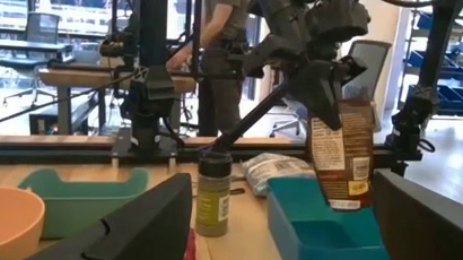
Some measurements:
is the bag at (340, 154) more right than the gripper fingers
Yes
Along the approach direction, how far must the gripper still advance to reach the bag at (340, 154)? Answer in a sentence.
For the fingertips to be even with the bag at (340, 154), the arm must advance 28.3 cm.
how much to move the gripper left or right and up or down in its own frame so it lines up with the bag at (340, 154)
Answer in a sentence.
The in-plane displacement from the gripper axis to the bag at (340, 154) amounts to 8.5 cm to the right and 11.6 cm down.
